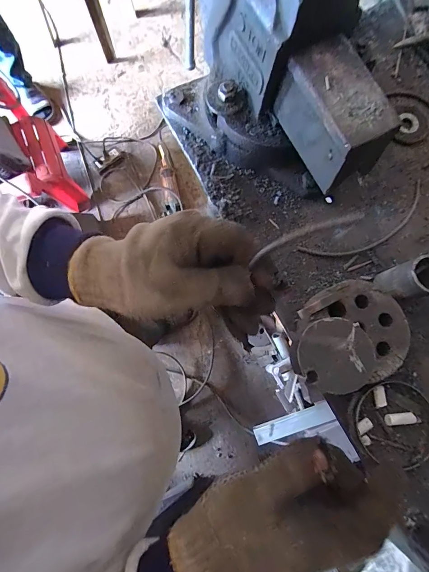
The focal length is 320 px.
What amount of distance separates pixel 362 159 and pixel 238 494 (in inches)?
12.25

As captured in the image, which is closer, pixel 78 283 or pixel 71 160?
pixel 78 283

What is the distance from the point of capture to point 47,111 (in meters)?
1.40

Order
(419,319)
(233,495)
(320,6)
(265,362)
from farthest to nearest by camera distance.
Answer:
(265,362)
(419,319)
(320,6)
(233,495)

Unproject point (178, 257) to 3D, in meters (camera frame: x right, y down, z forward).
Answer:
(-0.025, -0.020, 0.219)

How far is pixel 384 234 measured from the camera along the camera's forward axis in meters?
0.41

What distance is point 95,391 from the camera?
0.24 meters

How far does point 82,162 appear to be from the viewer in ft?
4.50

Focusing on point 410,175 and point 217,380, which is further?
point 217,380

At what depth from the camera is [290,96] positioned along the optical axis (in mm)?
321

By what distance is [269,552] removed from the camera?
197 mm

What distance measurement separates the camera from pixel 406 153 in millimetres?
431

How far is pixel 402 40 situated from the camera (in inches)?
17.60

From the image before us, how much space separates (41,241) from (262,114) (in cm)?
27.6

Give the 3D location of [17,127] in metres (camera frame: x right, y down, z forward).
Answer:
(-0.736, -0.593, 1.177)

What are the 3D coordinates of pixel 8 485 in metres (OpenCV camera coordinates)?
(-0.107, 0.104, 0.164)

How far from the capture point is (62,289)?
26.2 centimetres

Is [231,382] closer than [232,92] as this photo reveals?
No

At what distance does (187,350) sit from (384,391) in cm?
92.7

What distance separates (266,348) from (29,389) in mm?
1058

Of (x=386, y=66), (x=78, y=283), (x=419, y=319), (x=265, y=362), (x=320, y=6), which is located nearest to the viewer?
(x=78, y=283)

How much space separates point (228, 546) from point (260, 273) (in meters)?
0.18

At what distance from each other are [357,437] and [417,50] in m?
0.53
